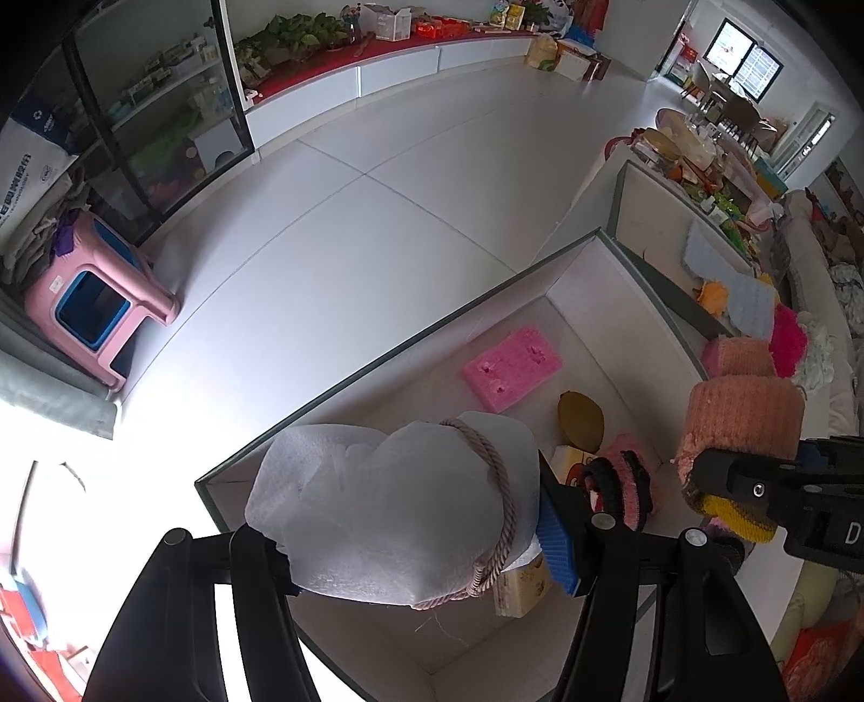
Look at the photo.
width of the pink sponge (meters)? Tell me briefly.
Maybe 0.041 m.

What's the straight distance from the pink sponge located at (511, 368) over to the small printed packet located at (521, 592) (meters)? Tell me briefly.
Best guess: 0.151 m.

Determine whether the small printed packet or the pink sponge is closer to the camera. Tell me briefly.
The closer one is the small printed packet.

